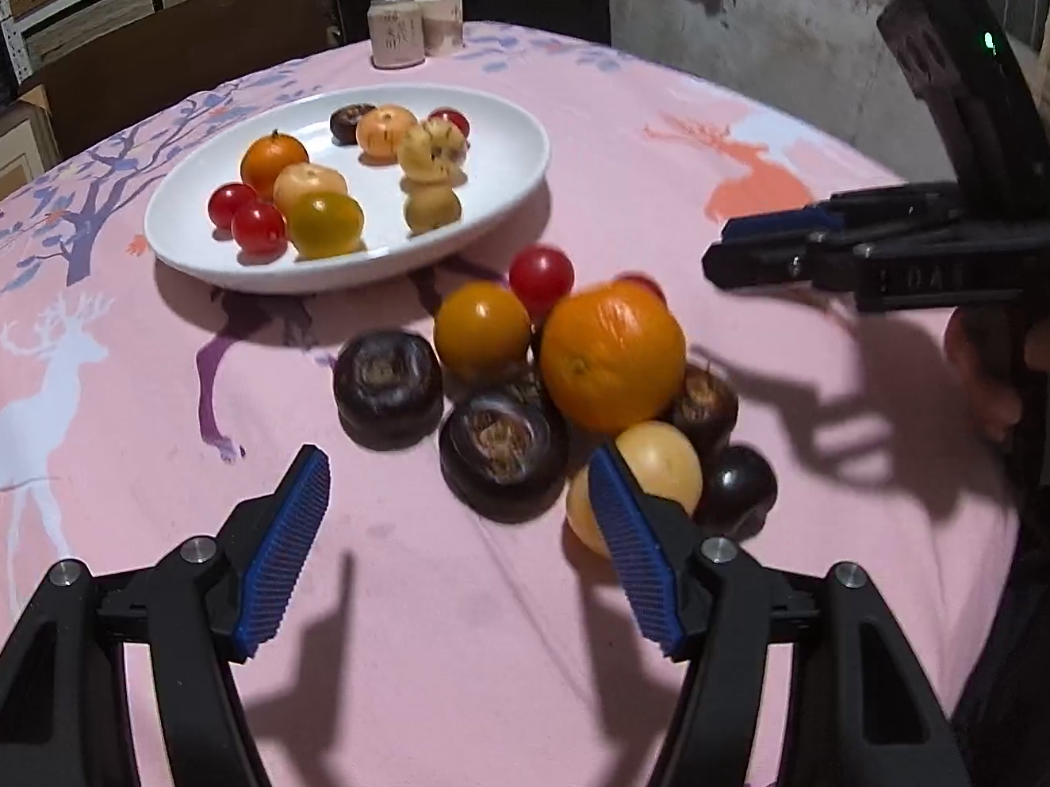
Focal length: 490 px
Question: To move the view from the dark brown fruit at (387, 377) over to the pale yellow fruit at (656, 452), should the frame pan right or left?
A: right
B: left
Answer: A

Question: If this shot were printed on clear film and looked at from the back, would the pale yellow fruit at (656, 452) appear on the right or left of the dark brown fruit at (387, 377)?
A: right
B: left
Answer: B

